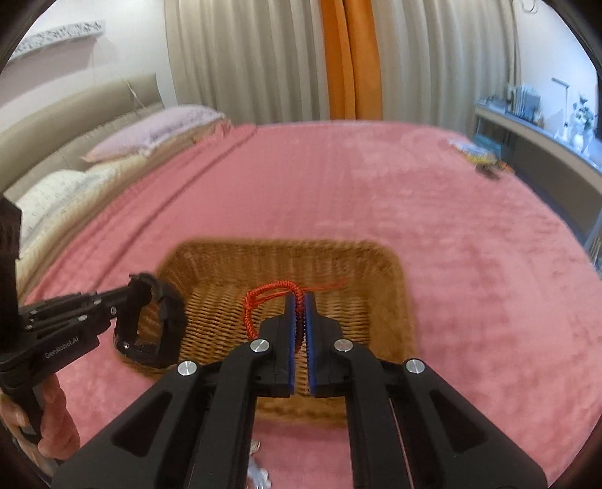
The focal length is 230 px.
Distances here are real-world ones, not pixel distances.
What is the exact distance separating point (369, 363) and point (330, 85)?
1.906 m

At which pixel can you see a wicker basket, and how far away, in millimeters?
(383, 285), 228 millimeters

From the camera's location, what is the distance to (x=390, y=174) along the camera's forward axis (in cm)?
53.3

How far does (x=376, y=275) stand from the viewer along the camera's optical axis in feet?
0.806

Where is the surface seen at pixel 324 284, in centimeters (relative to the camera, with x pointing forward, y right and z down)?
(27.5, 2.9, 4.7)

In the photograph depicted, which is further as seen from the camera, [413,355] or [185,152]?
[185,152]

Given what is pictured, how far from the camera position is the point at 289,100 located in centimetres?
159.2

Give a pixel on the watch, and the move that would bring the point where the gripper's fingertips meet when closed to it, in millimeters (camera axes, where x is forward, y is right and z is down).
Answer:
[165,323], offset (18, -103, 23)

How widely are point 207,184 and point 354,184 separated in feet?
1.318

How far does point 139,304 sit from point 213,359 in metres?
0.110

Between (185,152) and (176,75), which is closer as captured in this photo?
(185,152)

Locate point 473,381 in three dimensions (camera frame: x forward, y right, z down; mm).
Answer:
(157, 179, 142)

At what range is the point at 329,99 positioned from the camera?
5.098 feet

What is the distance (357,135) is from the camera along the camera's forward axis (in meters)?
0.863

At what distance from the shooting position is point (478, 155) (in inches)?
24.96

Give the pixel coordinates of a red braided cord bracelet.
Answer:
[263,297]

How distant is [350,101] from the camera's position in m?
1.517

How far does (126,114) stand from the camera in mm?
983

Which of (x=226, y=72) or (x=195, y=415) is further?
(x=226, y=72)

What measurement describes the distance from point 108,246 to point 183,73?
202.6cm
